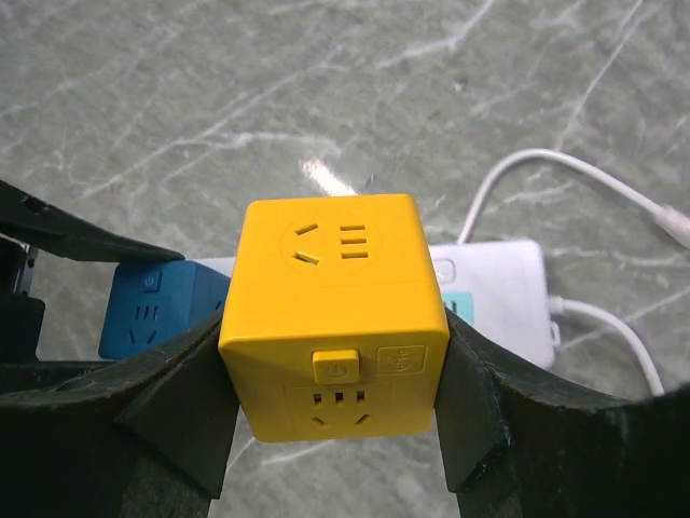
Rotate the picture so its left edge becomes the top. Is the yellow cube adapter now below or above the power strip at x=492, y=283?
above
Would a right-to-left scan of this photo reach the blue block at x=159, y=299 before the yellow cube adapter?
no
If this photo were rotated 180 degrees, would the power strip end up left of centre?
yes
If a flash went off at the camera, which object would its light reach last, the yellow cube adapter or the blue block at x=159, y=299?
the blue block
If the two were slid sideways, each keeping its distance from the camera, until they overlapped in the picture, which of the power strip or the yellow cube adapter would be partly hidden?
the power strip
